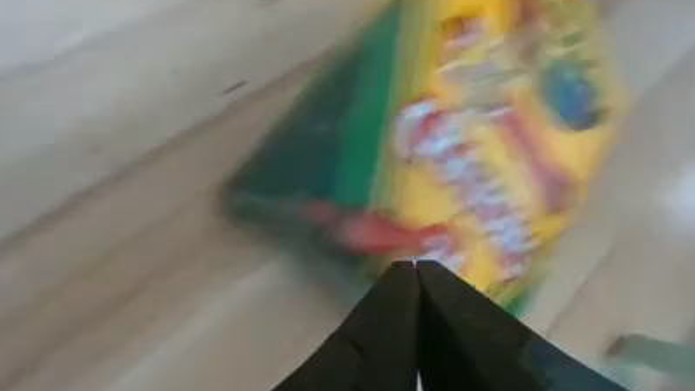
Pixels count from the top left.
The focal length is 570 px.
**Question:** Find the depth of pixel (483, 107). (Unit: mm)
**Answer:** 122 mm

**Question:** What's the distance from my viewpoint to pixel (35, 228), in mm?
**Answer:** 101 mm

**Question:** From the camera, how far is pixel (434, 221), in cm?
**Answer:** 12 cm

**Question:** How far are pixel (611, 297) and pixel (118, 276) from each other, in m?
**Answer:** 0.20 m

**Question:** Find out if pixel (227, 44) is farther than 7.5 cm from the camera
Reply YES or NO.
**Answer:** YES

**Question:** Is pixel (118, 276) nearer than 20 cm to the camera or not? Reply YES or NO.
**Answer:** YES

